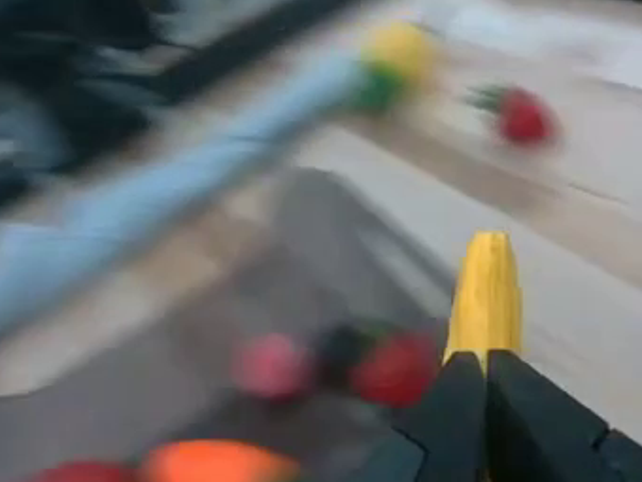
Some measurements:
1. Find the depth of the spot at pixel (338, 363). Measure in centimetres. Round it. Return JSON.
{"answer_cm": 28}
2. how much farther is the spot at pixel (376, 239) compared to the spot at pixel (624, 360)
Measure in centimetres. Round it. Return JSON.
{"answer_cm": 12}
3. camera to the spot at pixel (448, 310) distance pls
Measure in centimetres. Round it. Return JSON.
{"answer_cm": 28}
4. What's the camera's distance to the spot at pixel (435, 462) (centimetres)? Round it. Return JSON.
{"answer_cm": 6}
